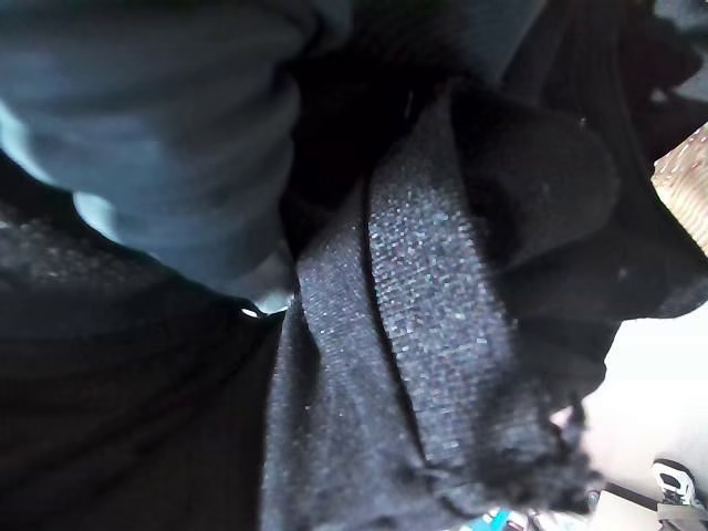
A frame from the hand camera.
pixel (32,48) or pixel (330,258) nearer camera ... pixel (32,48)
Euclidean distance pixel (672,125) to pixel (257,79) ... 211 mm
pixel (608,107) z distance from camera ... 109 mm
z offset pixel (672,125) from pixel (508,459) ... 102 mm
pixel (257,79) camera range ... 53 mm
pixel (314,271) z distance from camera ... 70 mm
